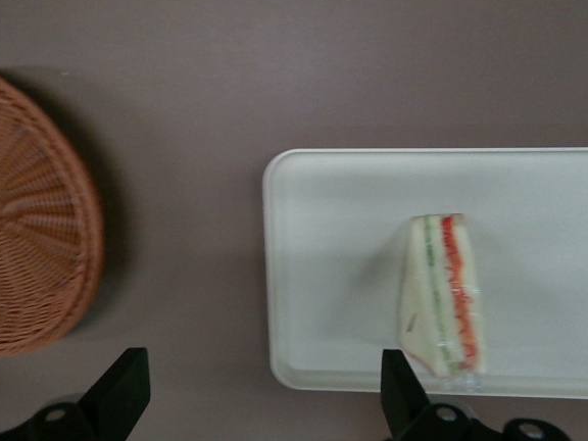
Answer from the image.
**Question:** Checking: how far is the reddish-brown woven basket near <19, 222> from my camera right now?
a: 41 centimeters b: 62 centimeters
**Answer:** a

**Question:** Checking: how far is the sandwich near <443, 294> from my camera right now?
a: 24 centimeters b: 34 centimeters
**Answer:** b

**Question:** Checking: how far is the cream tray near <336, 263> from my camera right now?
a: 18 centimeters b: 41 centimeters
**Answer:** b

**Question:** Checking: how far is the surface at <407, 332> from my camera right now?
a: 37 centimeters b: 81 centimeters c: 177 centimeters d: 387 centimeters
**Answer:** a

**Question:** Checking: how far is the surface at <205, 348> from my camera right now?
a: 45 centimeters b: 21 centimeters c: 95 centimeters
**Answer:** a

